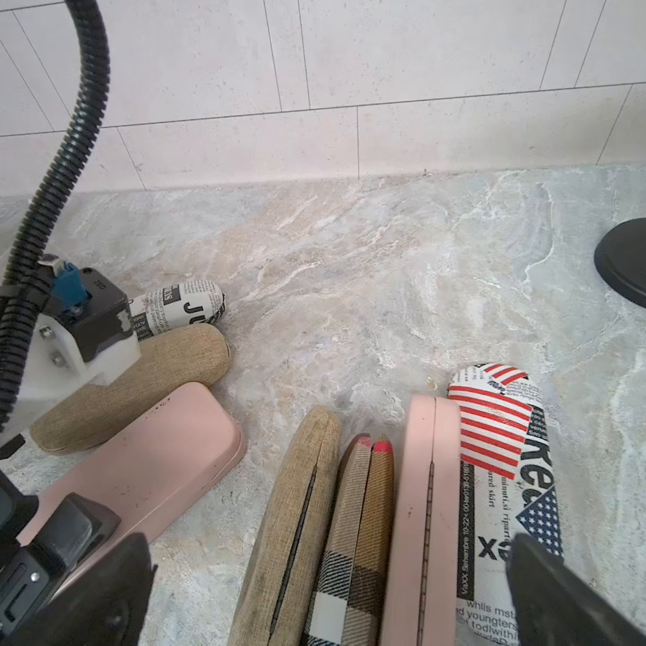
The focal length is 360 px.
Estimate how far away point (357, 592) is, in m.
0.175
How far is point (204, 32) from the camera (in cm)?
42.3
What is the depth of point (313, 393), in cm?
30.9
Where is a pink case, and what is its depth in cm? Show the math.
Pixel: (162, 463)
Edge pixels: (100, 447), (164, 530)
Apparent size = √((164 - 100)² + (530 - 447)²) = 105 px
True size ≈ 7.4 cm
Depth = focal length · true size / apparent size = 360 · 7.4 / 105 = 25.4 cm
